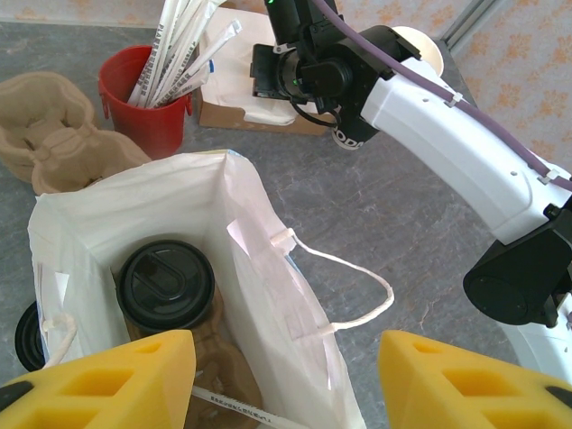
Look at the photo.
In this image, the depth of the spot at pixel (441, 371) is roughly 6.9 cm.
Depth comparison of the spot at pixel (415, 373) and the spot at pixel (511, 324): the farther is the spot at pixel (511, 324).
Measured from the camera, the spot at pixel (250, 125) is 55.1 cm away.
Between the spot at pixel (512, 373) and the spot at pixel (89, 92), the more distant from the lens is the spot at pixel (89, 92).
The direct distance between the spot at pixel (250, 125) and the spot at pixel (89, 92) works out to 23.5 cm.
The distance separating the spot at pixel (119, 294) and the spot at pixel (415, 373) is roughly 29.4 cm.
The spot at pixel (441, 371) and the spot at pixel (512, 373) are 1.3 cm apart.
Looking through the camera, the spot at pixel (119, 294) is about 30.6 cm away.
